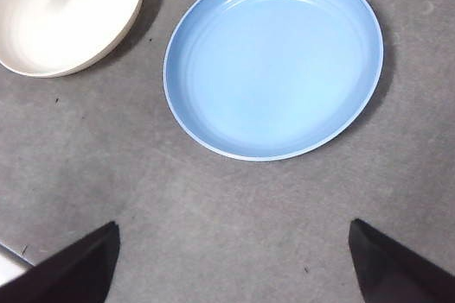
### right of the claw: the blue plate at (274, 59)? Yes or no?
yes

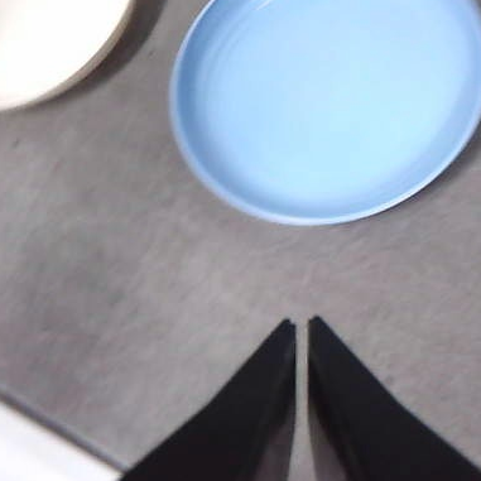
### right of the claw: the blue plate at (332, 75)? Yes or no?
yes

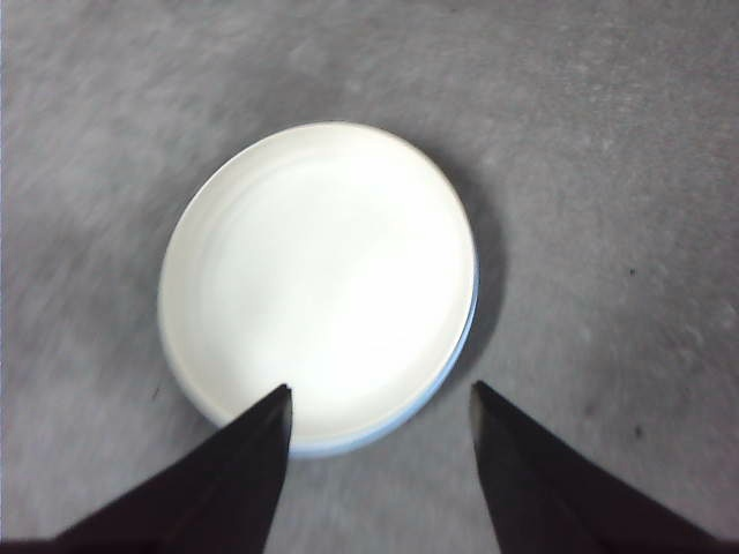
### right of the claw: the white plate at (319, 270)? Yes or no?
no

